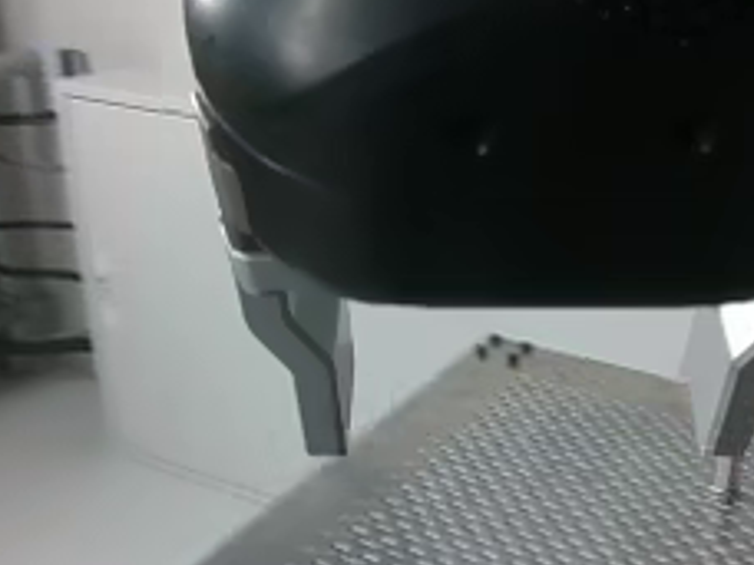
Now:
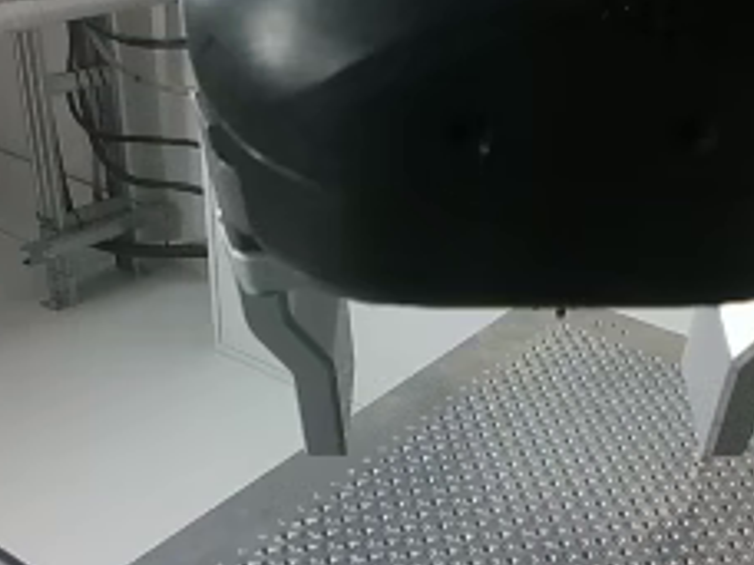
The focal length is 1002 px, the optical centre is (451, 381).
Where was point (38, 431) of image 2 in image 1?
out of view
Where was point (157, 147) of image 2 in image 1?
[30, 232]
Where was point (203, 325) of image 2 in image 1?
[97, 426]
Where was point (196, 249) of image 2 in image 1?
[81, 342]
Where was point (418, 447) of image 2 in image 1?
[361, 546]
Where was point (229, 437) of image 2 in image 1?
[131, 548]
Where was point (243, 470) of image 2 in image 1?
out of view
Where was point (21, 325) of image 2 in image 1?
out of view
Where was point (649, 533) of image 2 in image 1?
out of view
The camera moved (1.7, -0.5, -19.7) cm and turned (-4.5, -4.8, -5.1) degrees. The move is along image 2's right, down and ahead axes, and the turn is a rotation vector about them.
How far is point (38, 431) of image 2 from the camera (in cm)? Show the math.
Match in image 1: out of view, so can't triangulate
Depth by eye: about 198.0 cm
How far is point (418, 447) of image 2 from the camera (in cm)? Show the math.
Match in image 1: (361, 546)
Lens distortion: small
Corrected for the turn = (361, 546) rotated by (4.5, 4.8, 5.1) degrees = (435, 461)
Parallax in x = 435 - 418 = 17 px
Pixels from centre = 435 - 451 = -16 px
Depth = (focal length * move right - pixels from centre * move ahead) / parallax = (1002 * 1.7 - (-16) * (-19.7)) / 17 = (1703.4 - 315.2) / 17 = 1388.2 / 17 = 81.7 cm
